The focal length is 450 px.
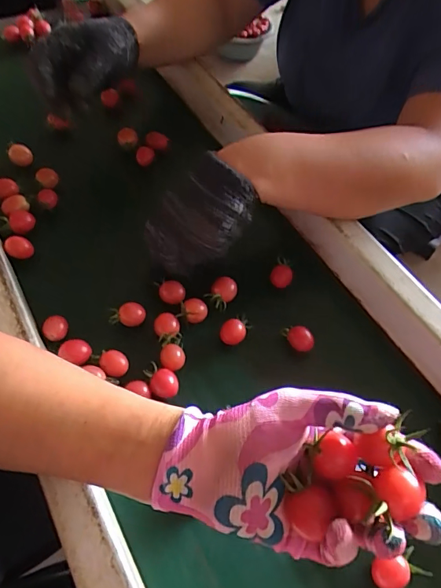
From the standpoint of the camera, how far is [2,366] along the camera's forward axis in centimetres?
30.3

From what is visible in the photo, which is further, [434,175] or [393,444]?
[434,175]

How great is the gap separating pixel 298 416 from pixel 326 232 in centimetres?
27.0

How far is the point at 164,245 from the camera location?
0.454m

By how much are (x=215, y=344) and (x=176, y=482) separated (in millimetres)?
197

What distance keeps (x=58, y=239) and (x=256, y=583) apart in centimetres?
42.9

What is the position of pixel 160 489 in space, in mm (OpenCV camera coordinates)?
(-35, 115, 262)

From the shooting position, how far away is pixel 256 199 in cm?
43.2

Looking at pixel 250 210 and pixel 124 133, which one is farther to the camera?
pixel 124 133

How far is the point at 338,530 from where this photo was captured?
0.233m

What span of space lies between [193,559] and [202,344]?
0.186 m

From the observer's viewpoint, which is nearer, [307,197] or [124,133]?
[307,197]

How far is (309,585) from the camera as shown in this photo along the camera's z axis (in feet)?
1.113

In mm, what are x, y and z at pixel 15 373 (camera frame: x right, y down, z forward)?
(-137, 53, 298)

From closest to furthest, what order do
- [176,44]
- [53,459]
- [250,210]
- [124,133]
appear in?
[53,459] < [250,210] < [124,133] < [176,44]

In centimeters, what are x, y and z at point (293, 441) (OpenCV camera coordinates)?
(4.3, 8.6, 25.9)

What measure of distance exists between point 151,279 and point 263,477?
266 millimetres

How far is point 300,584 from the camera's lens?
1.114 ft

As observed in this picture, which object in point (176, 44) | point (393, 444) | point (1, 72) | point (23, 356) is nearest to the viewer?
point (393, 444)

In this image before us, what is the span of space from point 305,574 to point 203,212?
0.315m

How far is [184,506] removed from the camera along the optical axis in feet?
0.858

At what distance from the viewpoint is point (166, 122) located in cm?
74.9

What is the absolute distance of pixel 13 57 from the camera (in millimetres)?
740
